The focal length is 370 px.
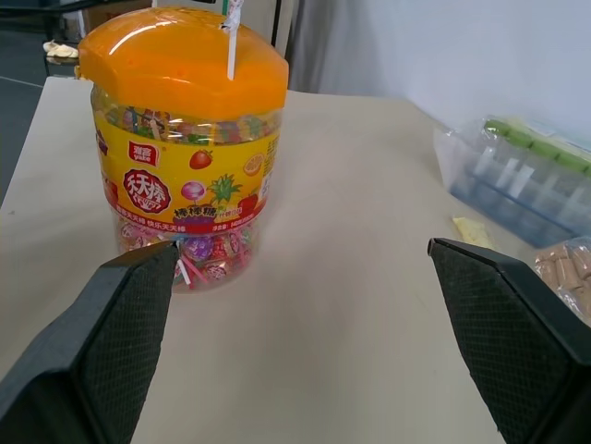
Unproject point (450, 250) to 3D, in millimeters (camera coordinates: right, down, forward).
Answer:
(42, 7, 94)

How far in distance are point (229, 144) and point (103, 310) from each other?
18.1cm

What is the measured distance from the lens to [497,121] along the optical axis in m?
0.554

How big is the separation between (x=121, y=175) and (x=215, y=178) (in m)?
0.061

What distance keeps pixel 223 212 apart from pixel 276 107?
83 millimetres

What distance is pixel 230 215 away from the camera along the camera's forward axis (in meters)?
0.271

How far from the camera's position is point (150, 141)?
21.7 cm

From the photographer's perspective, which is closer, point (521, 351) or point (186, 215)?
point (521, 351)

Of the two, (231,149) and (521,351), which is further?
(231,149)

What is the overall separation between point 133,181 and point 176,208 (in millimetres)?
33

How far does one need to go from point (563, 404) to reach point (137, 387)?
3.00 inches

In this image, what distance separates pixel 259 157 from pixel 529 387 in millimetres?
216

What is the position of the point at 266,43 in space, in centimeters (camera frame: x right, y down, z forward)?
(-1.7, -12.6, 25.7)

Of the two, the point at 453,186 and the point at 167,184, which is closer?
the point at 167,184

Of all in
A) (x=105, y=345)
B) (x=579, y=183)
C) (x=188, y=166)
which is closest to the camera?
(x=105, y=345)

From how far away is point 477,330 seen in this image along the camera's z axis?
0.078 meters

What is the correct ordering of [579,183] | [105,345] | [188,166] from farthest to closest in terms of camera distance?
[579,183] → [188,166] → [105,345]

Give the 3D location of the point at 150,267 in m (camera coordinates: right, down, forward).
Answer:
(-0.032, 0.010, 0.082)

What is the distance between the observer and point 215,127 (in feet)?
0.731

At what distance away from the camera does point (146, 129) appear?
214 mm

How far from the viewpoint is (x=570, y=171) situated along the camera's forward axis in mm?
498

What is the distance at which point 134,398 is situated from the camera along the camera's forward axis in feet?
0.234

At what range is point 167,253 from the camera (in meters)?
0.095
